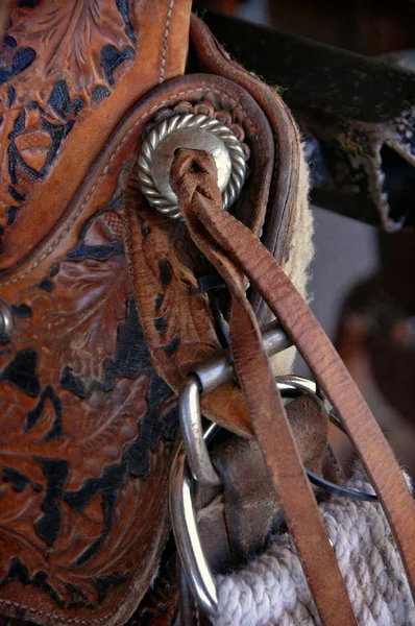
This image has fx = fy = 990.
From the camera, how far is the leather tie strap seen at (263, 392)? Use mm. Digits only. Answer: 331
Please determine how far apart the silver concho seen at (194, 140) and the leather tie strap seen at (263, 392) are. Use mm. Digits only. Answer: 110
How much distance separates the camera from the silver concho seen at (194, 140)? Use mm. Digits only. Answer: 385
Estimate, in the real 3D scene, the distance from the spot at (230, 266) to the spot at (77, 313). Use mm. Digits only. Answer: 97
Where along the depth axis is the spot at (77, 313), counting from the camera? Use mm. Digits only. Answer: 422
Length of the straight line joining the spot at (251, 173) and the spot at (199, 374)? Use mm. Digits only. Answer: 100
